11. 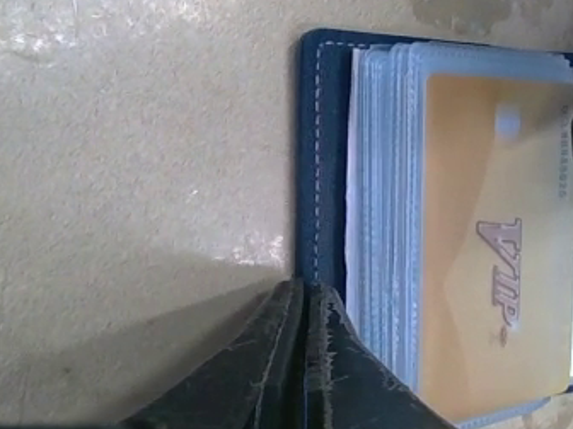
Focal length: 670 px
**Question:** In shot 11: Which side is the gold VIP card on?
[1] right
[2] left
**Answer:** 1

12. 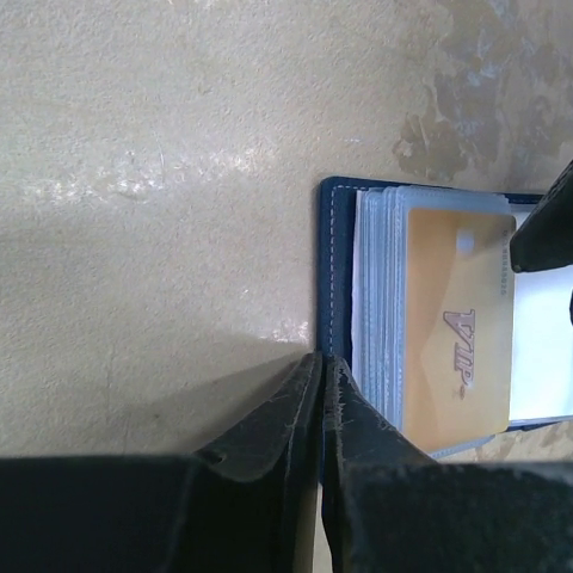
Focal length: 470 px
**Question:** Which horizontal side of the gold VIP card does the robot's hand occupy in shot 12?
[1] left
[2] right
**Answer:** 1

